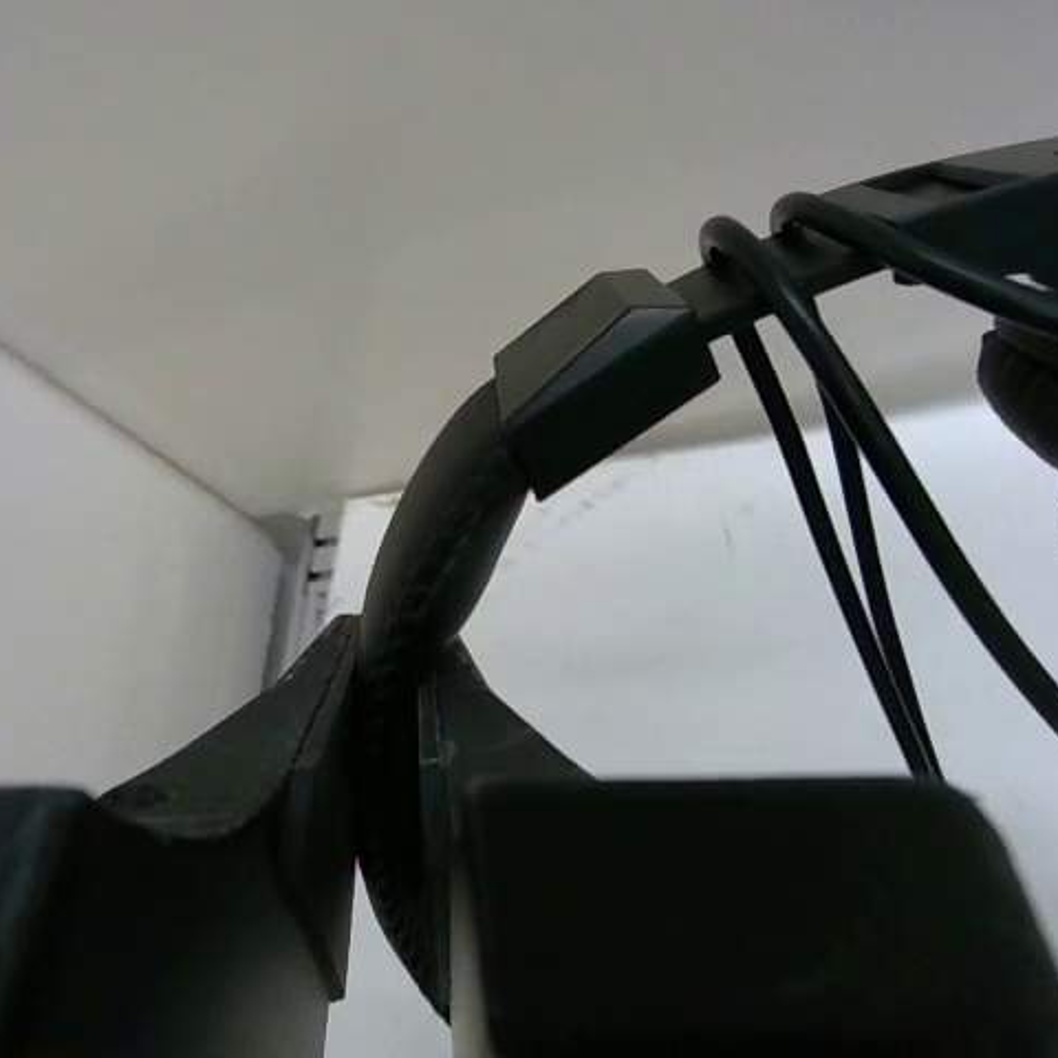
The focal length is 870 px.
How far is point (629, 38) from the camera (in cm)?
32.0
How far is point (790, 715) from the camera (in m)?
0.450
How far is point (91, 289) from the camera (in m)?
0.482
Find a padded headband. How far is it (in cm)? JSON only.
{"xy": [437, 486], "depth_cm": 11.1}
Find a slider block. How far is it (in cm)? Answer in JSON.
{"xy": [602, 375], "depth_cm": 10.5}
